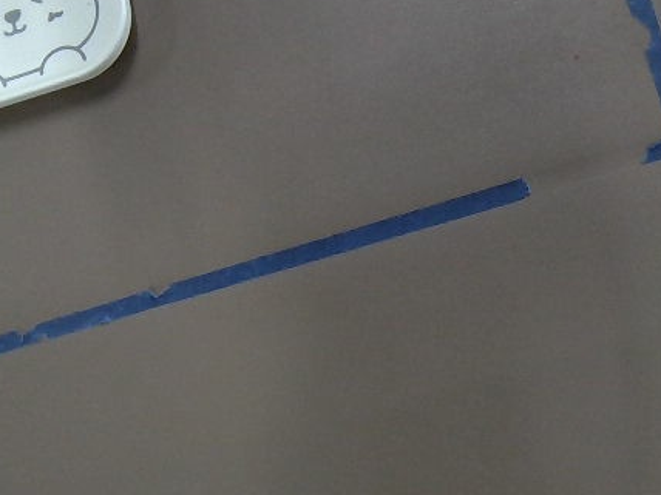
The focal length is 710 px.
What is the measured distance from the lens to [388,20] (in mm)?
351

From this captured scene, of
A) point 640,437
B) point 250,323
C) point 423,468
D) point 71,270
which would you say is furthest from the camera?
point 71,270

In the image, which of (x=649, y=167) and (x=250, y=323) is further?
(x=250, y=323)

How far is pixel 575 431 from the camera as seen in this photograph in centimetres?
31.9

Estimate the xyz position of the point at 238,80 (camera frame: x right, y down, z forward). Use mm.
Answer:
(-47, -86, 368)

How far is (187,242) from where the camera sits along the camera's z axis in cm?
37.0

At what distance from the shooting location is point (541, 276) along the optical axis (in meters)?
0.326

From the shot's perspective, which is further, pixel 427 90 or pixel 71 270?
pixel 71 270

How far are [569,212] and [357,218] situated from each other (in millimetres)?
100

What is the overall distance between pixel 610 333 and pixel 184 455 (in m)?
0.215

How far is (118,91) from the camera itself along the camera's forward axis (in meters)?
0.385

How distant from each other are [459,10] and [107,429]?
0.907ft

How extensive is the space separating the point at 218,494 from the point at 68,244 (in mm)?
152

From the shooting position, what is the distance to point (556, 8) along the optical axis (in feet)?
1.085

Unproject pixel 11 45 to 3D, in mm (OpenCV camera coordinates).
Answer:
(-176, -112, 400)

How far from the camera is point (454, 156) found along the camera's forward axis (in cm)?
33.9

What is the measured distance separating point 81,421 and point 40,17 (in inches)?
8.65

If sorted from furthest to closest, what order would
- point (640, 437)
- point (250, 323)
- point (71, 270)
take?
point (71, 270)
point (250, 323)
point (640, 437)

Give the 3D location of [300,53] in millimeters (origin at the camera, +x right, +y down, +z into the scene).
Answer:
(-15, -99, 361)

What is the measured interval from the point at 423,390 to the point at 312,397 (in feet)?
0.179

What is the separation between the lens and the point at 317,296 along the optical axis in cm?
35.2

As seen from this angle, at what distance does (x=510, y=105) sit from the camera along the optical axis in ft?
1.094

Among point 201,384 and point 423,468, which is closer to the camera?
point 423,468
